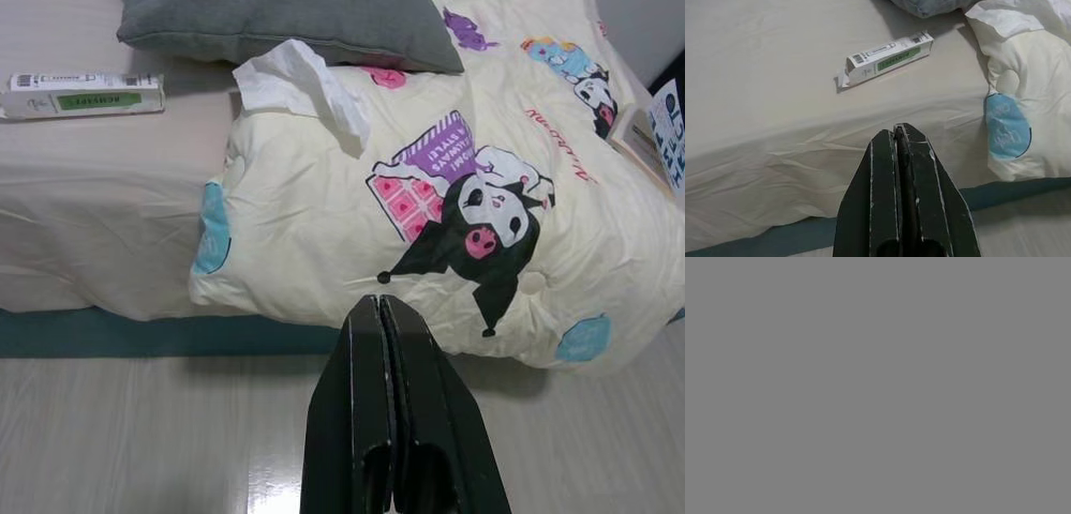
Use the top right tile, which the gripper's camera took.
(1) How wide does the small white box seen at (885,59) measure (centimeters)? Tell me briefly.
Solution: Close to 3.7cm.
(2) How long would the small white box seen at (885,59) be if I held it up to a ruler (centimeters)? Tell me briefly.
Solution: 15.6cm or so.
